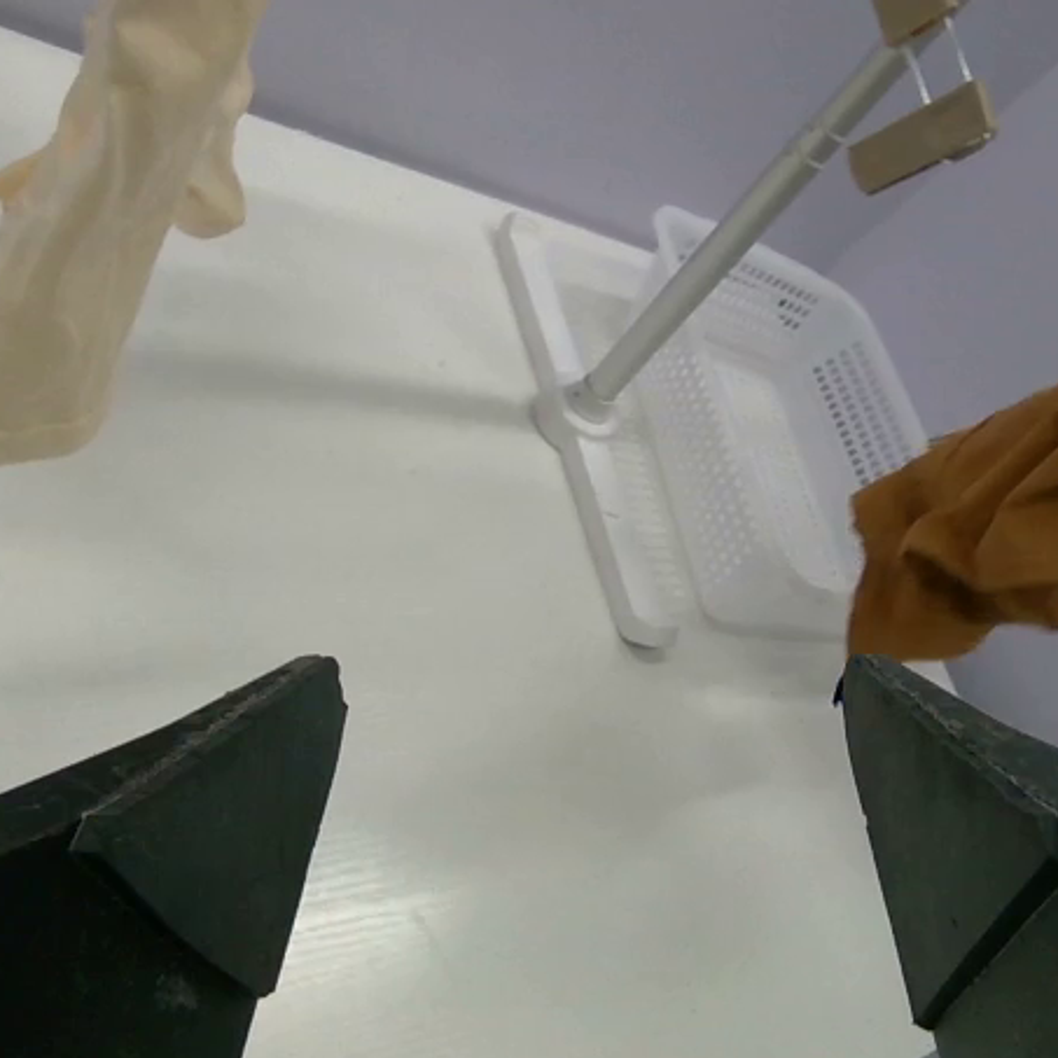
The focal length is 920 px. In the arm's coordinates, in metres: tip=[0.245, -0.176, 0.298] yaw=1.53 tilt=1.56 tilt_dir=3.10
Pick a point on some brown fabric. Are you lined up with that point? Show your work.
Brown fabric: at (998, 531)
Where the gripper would land if lowered straight down: (153, 1015)
Error right in the picture ≈ 0.260 m
Error up in the picture ≈ 0.202 m
Picture right, in the arm's axes = (cos(yaw), sin(yaw)) = (cos(1.53), sin(1.53)) = (0.041, 0.999)
Picture up, in the arm's axes = (-sin(yaw), cos(yaw)) = (-0.999, 0.041)
Move = error right * picture right + error up * picture up = 0.260 * (0.041, 0.999) + 0.202 * (-0.999, 0.041) = (-0.191, 0.268) m
Target = tip + move = (0.245, -0.176) + (-0.191, 0.268) = (0.054, 0.092) m
Distance to move = sqrt((-0.191)^2 + 0.268^2) = 0.329 m
Lined up (within 0.02 m)? 0.329 >= 0.02, so no
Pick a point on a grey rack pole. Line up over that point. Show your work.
Grey rack pole: at (816, 145)
Where the gripper would land if lowered straight down: (153, 1015)
Error right in the picture ≈ 0.146 m
Error up in the picture ≈ 0.391 m
Picture right, in the arm's axes = (cos(yaw), sin(yaw)) = (cos(1.53), sin(1.53)) = (0.041, 0.999)
Picture up, in the arm's axes = (-sin(yaw), cos(yaw)) = (-0.999, 0.041)
Move = error right * picture right + error up * picture up = 0.146 * (0.041, 0.999) + 0.391 * (-0.999, 0.041) = (-0.385, 0.162) m
Target = tip + move = (0.245, -0.176) + (-0.385, 0.162) = (-0.140, -0.014) m
Distance to move = sqrt((-0.385)^2 + 0.162^2) = 0.418 m
Lined up to begin with (within 0.02 m)? 0.418 >= 0.02, so no
